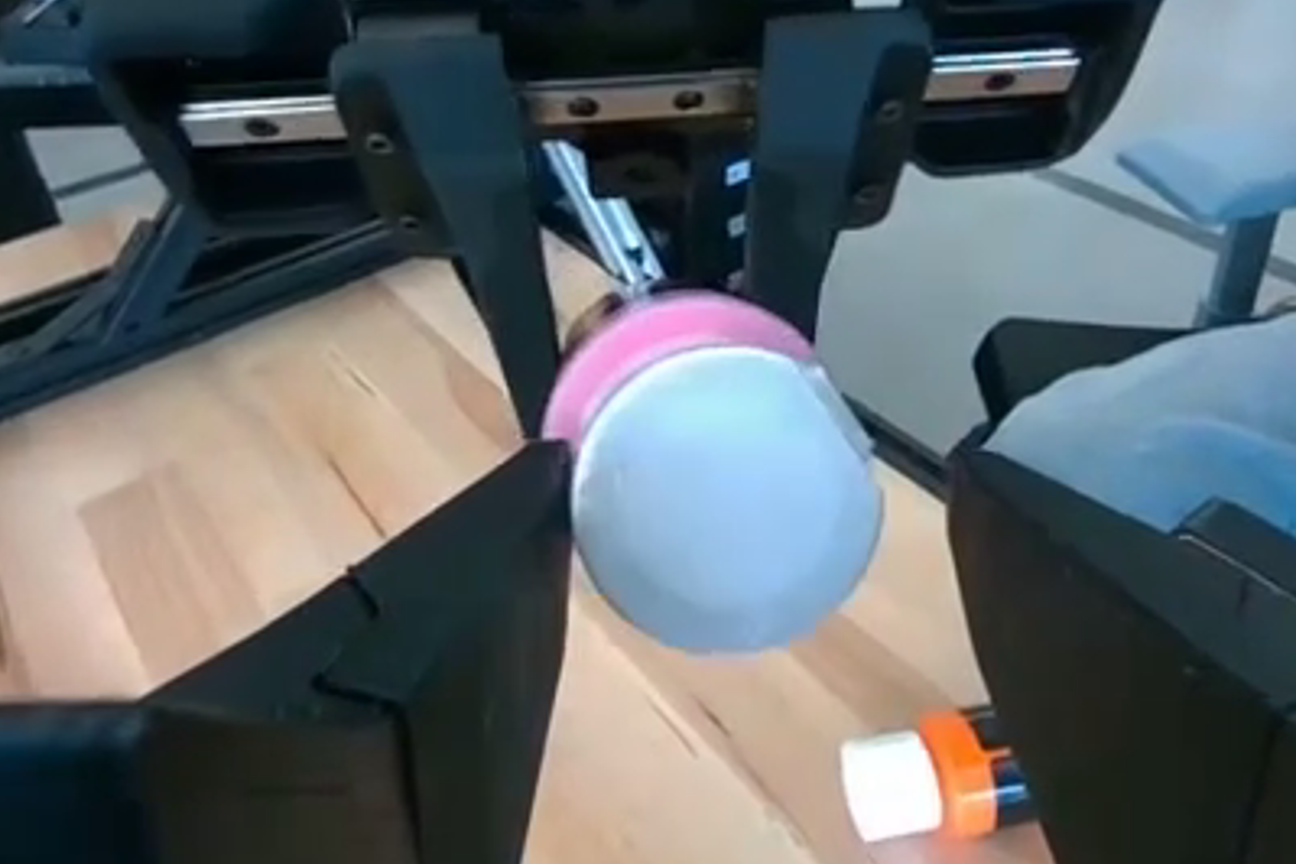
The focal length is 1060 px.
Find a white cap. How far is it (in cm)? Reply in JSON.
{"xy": [888, 764], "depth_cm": 29.7}
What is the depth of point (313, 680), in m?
0.061
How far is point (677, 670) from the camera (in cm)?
35.8
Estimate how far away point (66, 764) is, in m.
0.035
